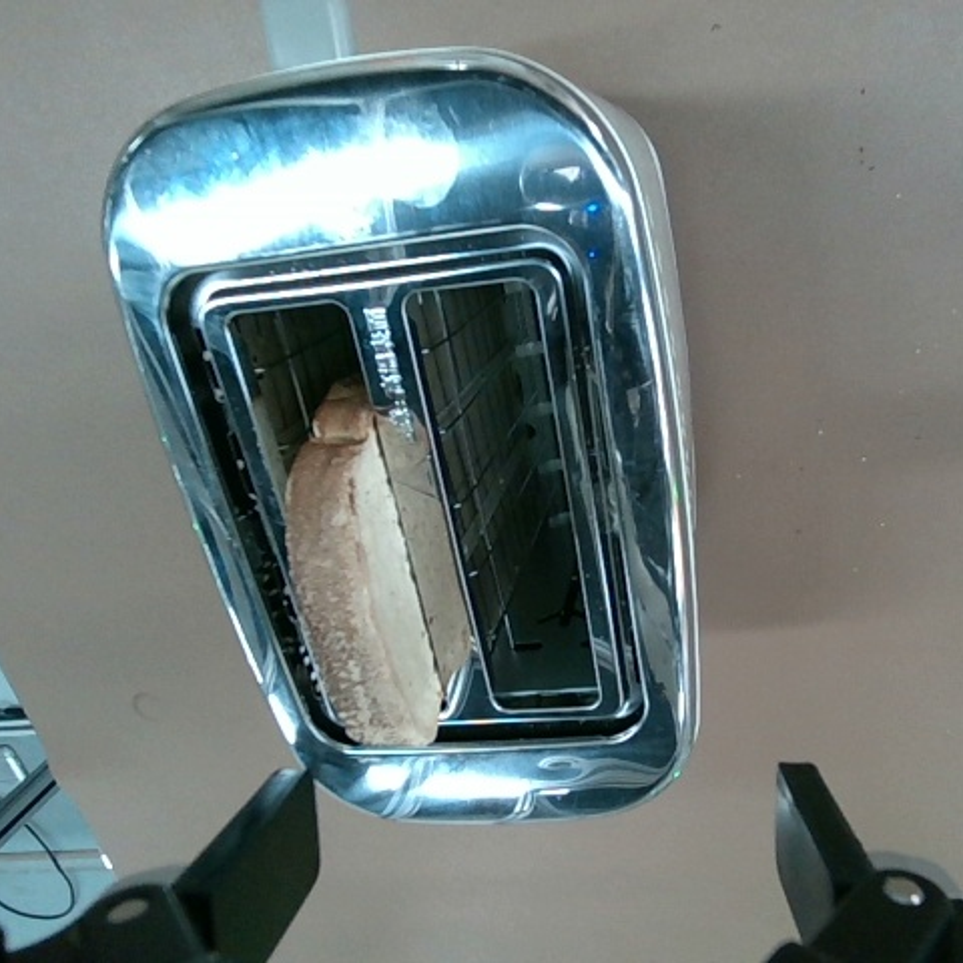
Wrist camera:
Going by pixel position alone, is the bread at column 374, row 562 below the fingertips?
No.

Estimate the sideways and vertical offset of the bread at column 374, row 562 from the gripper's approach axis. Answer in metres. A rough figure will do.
To center the bread at column 374, row 562 on the tool axis, the gripper moves 0.05 metres to the left and 0.04 metres up.

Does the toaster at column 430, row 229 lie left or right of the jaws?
Going by the photo, left.

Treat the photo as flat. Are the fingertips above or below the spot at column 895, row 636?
The fingertips appear below the spot at column 895, row 636 in the photo.

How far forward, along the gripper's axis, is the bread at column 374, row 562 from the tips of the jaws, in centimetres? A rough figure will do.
That'd be 4 centimetres.

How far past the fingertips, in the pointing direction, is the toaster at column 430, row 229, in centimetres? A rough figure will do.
Around 4 centimetres forward.

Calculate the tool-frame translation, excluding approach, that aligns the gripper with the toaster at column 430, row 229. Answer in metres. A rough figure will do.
It's 0.03 metres to the left and 0.12 metres up in the gripper's frame.

